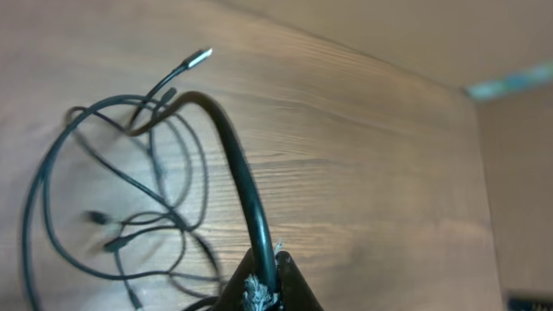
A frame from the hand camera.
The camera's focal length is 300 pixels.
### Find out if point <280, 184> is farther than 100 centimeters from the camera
No

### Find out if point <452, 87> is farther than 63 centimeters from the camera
Yes

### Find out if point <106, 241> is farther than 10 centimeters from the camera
Yes

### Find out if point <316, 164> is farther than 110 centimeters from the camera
No

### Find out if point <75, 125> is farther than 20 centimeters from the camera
Yes

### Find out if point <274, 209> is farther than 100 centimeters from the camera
No

